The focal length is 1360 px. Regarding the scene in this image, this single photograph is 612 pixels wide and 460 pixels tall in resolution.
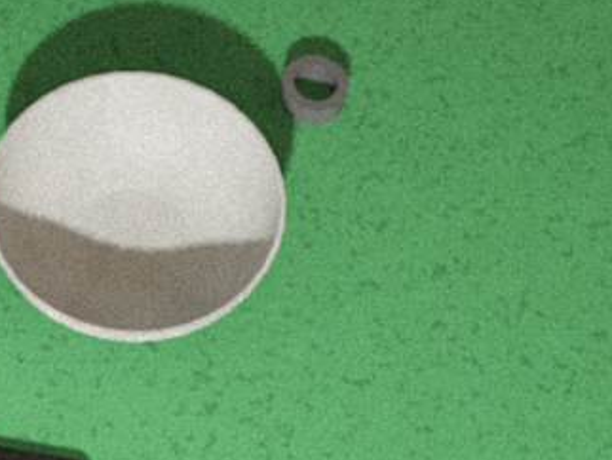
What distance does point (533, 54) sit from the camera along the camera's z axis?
3.464ft

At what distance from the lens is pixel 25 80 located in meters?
0.978

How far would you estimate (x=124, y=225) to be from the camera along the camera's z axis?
3.054 ft

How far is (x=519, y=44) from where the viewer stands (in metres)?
1.058

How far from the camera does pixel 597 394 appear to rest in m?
0.930

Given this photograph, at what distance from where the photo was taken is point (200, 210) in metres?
0.942

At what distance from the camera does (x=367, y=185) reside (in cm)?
97.9
